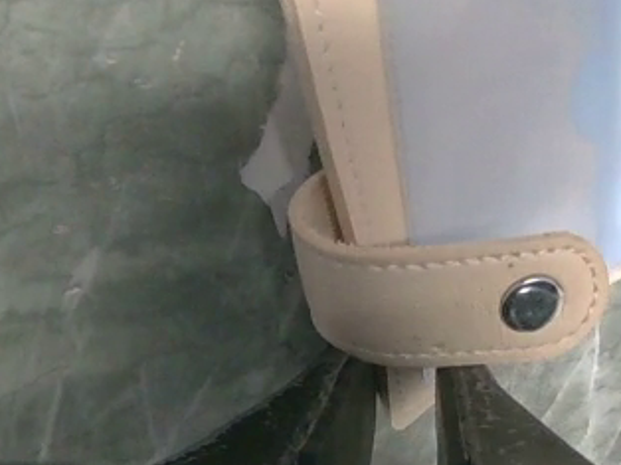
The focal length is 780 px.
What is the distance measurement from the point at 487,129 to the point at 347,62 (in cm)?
3.2

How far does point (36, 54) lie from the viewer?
110 millimetres

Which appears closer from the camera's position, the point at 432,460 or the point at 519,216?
the point at 519,216

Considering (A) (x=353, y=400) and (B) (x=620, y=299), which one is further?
(B) (x=620, y=299)

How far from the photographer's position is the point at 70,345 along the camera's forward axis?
129 millimetres

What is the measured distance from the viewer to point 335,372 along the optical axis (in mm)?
118

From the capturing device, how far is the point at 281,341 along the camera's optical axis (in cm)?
14.5

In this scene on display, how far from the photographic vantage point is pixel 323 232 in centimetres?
12.4

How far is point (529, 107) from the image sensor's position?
0.138 m

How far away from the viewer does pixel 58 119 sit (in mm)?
115

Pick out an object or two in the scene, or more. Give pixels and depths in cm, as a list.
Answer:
- tan strap [438,305]: 11.6 cm
- metal snap button [532,303]: 11.3 cm

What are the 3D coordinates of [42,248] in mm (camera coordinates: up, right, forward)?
(-2, -39, 121)

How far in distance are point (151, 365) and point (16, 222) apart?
0.033m

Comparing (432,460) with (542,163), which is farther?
(432,460)

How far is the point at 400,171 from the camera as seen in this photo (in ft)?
0.426

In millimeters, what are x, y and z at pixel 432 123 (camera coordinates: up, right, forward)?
(18, 21, 131)

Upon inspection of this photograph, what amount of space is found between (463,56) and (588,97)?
0.100 ft
